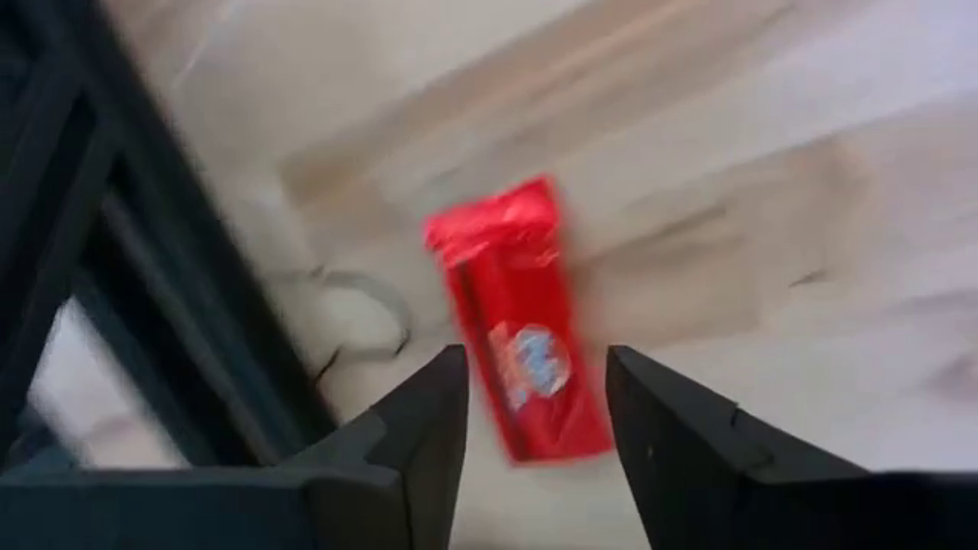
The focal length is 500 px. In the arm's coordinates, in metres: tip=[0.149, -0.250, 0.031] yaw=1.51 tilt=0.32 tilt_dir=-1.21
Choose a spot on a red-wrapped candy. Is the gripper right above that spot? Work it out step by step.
Red-wrapped candy: pixel (518, 339)
Going straight down, the gripper lands at: (561, 304)
Error right in the picture ≈ -0.011 m
Error up in the picture ≈ -0.011 m
Picture right, in the arm's axes = (cos(yaw), sin(yaw)) = (cos(1.51), sin(1.51)) = (0.061, 0.998)
Picture up, in the arm's axes = (-sin(yaw), cos(yaw)) = (-0.998, 0.061)
Move = error right · picture right + error up · picture up = -0.011 · (0.061, 0.998) + (-0.011) · (-0.998, 0.061) = (0.010, -0.012) m
Target = tip + move = (0.149, -0.250) + (0.010, -0.012) = (0.159, -0.262) m
Length of the move = √(0.010² + (-0.012)²) = 0.016 m
Lined up (within 0.02 m)? 0.016 < 0.02, so yes
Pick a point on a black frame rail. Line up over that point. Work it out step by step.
Black frame rail: pixel (170, 307)
Going straight down, the gripper lands at: (561, 304)
Error right in the picture ≈ -0.138 m
Error up in the picture ≈ -0.020 m
Picture right, in the arm's axes = (cos(yaw), sin(yaw)) = (cos(1.51), sin(1.51)) = (0.061, 0.998)
Picture up, in the arm's axes = (-sin(yaw), cos(yaw)) = (-0.998, 0.061)
Move = error right · picture right + error up · picture up = -0.138 · (0.061, 0.998) + (-0.020) · (-0.998, 0.061) = (0.012, -0.139) m
Target = tip + move = (0.149, -0.250) + (0.012, -0.139) = (0.161, -0.389) m
Length of the move = √(0.012² + (-0.139)²) = 0.140 m
Lined up already (within 0.02 m)? 0.140 ≥ 0.02, so no
